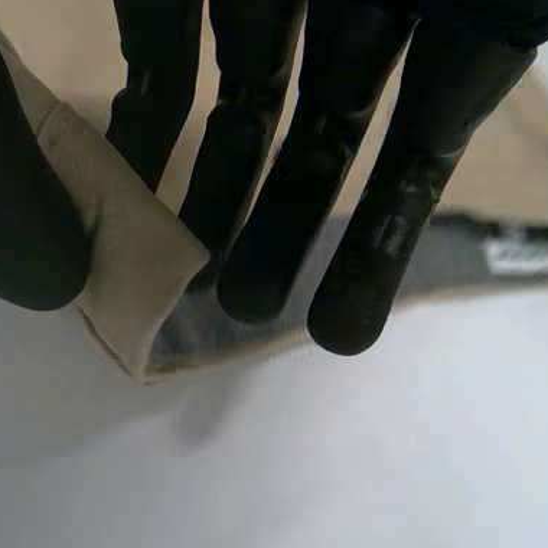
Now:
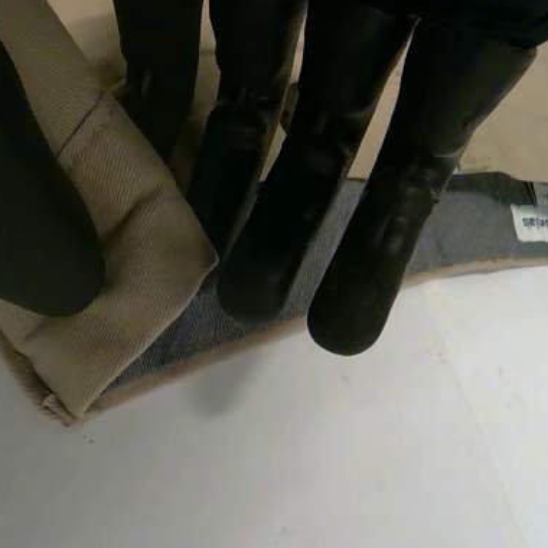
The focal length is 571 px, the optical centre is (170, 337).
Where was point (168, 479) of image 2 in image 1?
out of view
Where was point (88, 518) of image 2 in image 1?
out of view
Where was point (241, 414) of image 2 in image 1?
out of view
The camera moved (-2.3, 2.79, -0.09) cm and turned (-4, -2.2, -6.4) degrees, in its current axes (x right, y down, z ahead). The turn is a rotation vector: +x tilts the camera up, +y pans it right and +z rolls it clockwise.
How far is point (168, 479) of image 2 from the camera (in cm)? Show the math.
In image 1: out of view, so can't triangulate
Depth ≈ 14.6 cm
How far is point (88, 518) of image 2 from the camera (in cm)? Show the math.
In image 1: out of view, so can't triangulate
Depth ≈ 13.4 cm
